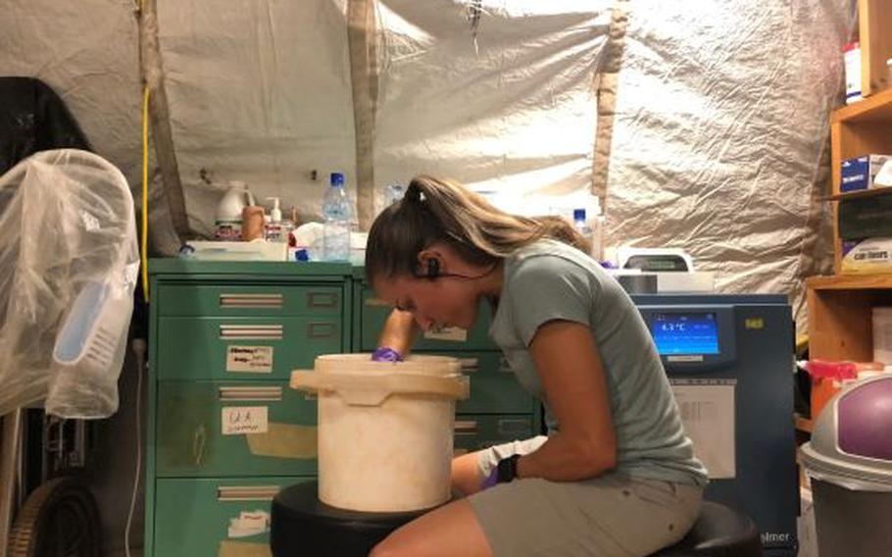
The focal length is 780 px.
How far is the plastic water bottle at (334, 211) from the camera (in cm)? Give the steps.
Opposite edges: (338, 171), (335, 261)
Real size: about 27.2 cm
Apparent size = sqrt((338 - 335)^2 + (261 - 171)^2) = 90 px
Distance from the camera = focal length * real size / apparent size = 780 * 27.2 / 90 = 235.7 cm
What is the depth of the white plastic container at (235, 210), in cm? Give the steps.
Opposite edges: (244, 182), (222, 239)
Real size: about 18.5 cm
Apparent size = sqrt((244 - 222)^2 + (239 - 182)^2) = 61 px
Distance from the camera = focal length * real size / apparent size = 780 * 18.5 / 61 = 236.6 cm
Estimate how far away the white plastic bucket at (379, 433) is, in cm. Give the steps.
Opposite edges: (289, 384), (469, 384)
Real size: about 32.8 cm
Apparent size = 469 - 289 = 180 px
Distance from the camera = focal length * real size / apparent size = 780 * 32.8 / 180 = 142.1 cm
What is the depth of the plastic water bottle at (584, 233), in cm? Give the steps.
Opposite edges: (577, 207), (590, 253)
Real size: about 14.7 cm
Apparent size = sqrt((590 - 577)^2 + (253 - 207)^2) = 48 px
Distance from the camera = focal length * real size / apparent size = 780 * 14.7 / 48 = 238.9 cm
